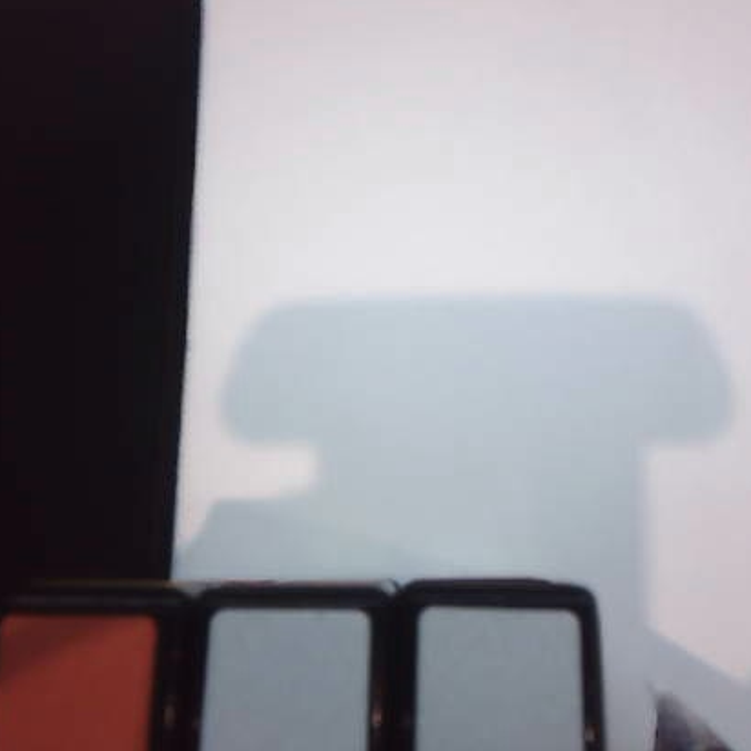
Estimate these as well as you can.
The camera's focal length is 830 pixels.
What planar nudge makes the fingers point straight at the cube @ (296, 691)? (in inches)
0.0 inches left; 0.6 inches up
